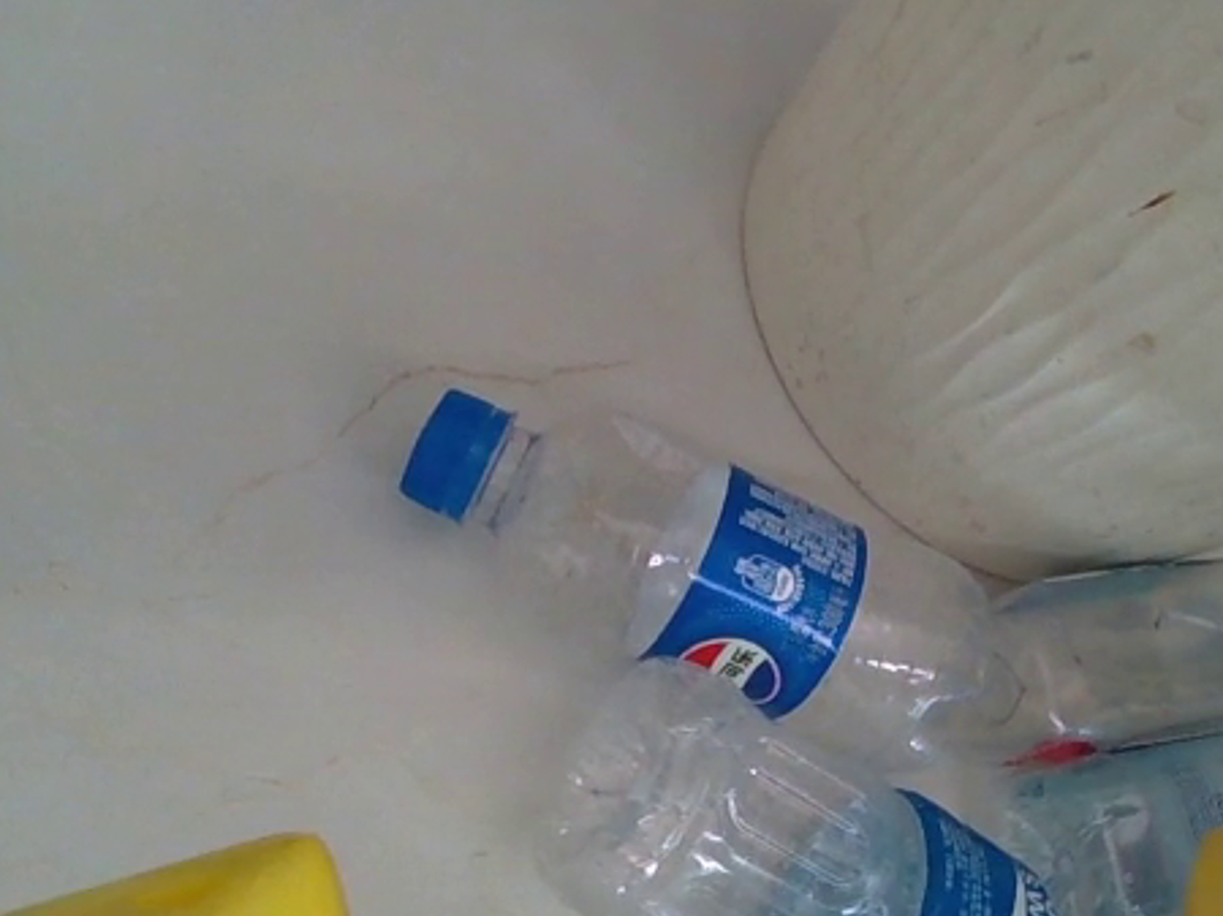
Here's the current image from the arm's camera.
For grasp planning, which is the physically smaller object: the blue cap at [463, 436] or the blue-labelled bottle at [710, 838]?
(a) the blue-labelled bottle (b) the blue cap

(b)

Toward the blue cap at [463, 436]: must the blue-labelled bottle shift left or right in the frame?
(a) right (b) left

(b)

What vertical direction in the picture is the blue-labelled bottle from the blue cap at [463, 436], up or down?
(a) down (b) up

(a)

